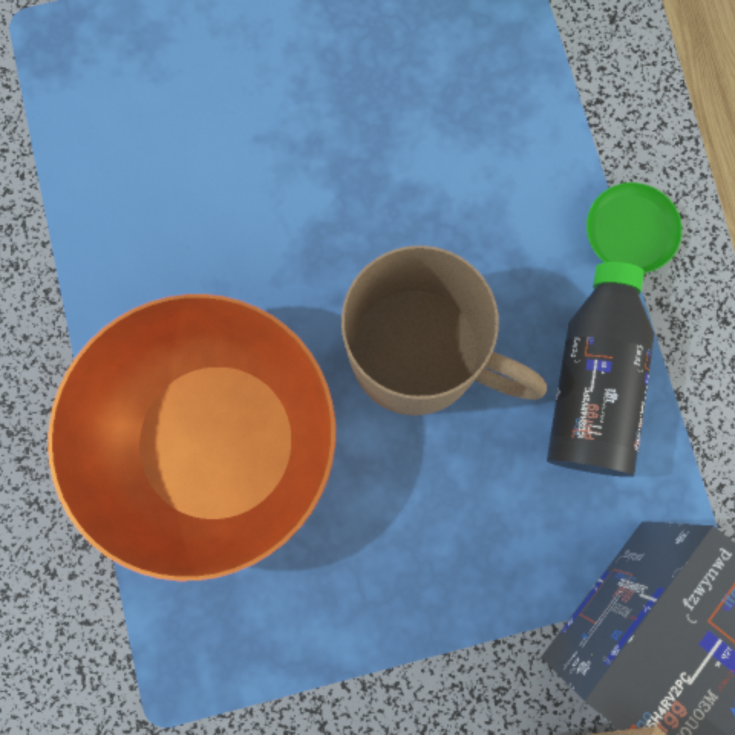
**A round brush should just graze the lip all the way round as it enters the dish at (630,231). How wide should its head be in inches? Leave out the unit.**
2.4

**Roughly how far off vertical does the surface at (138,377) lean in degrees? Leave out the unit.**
41

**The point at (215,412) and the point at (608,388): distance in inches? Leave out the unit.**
9.8

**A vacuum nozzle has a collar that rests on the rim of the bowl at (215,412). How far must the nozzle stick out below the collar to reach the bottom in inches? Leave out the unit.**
2.5

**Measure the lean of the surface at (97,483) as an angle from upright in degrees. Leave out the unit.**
28

